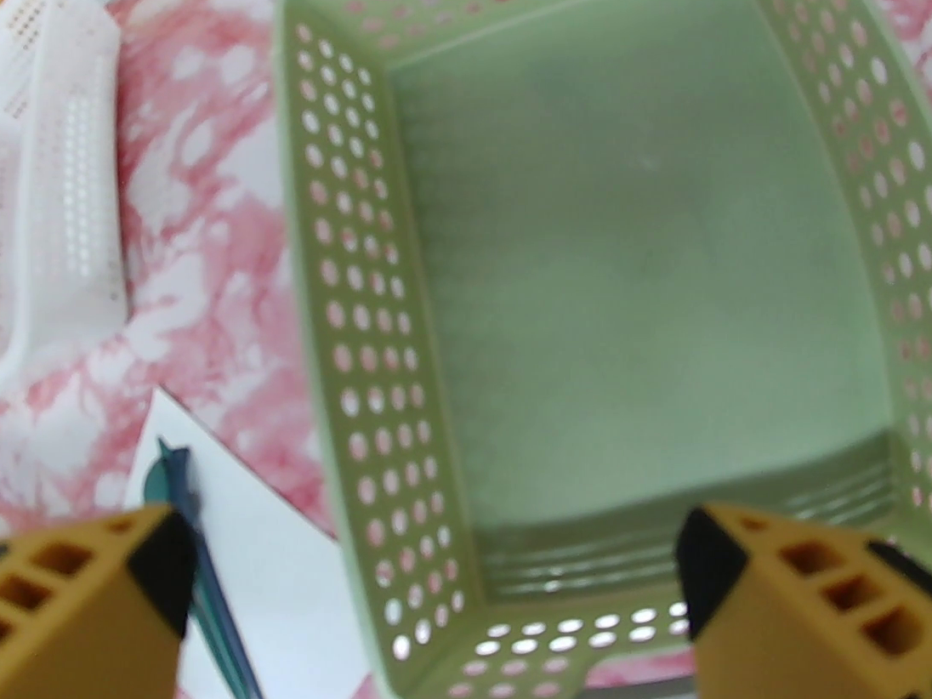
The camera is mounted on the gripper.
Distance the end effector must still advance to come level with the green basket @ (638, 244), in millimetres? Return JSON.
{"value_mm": 141}
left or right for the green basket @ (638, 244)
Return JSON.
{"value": "right"}
